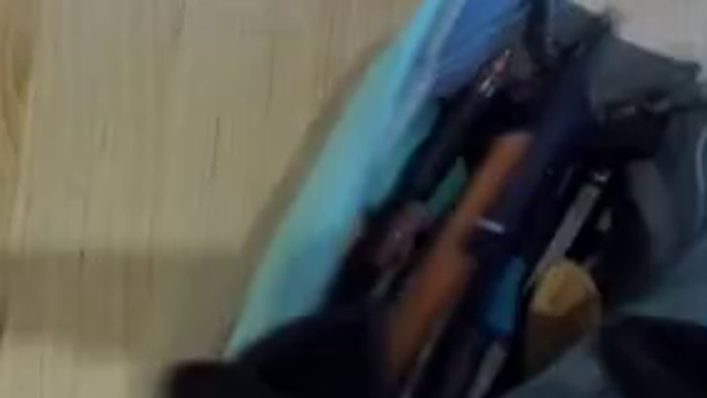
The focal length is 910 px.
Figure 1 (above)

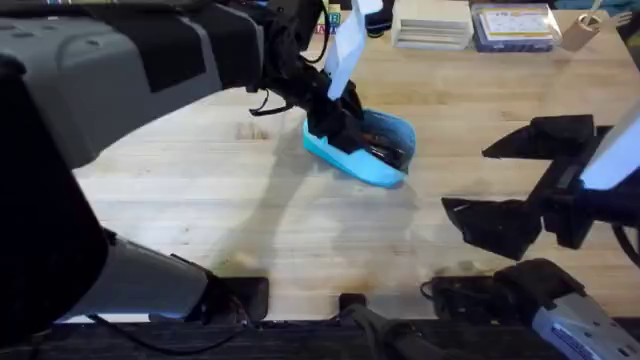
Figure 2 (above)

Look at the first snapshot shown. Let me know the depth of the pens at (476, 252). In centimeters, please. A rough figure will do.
25
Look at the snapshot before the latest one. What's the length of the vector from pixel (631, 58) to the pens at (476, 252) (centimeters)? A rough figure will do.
8
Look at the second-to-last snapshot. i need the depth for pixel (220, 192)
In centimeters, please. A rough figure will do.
30
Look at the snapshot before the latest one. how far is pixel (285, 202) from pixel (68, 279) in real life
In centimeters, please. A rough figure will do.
7
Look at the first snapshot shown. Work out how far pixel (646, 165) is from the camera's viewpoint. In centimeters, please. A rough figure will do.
29
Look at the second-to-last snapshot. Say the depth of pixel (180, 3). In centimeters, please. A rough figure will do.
31
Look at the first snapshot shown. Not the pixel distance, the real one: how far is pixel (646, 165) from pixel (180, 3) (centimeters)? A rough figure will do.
16
